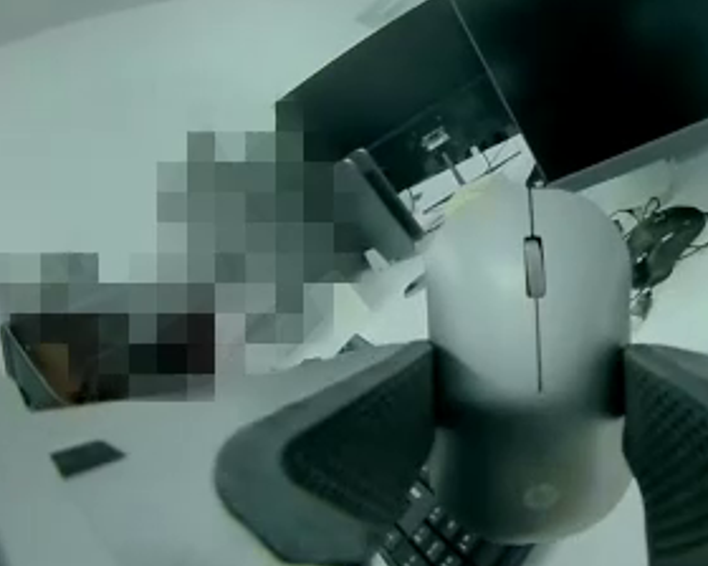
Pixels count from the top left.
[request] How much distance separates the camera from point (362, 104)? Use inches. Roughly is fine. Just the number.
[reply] 35
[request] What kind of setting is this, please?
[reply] It appears to be a white desk with computer equipment on it.
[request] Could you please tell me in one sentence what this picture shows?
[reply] A robot or hand-held gripper is holding a pale grey computer mouse between two dark, textured fingers above a white desk.
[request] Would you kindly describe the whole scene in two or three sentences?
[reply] A pale computer mouse is held between two dark gripper fingers, with part of a black keyboard visible beneath it. Behind it are dark monitor screens, some tangled dark cables and a few other items on a white surface. Part of the left side is pixelated, and a small dark flat rectangle lies at the lower left.
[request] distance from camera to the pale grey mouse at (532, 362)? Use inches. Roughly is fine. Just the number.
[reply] 4
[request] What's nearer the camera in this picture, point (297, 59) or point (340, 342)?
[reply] point (340, 342)
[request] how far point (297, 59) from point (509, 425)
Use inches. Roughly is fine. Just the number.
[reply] 120
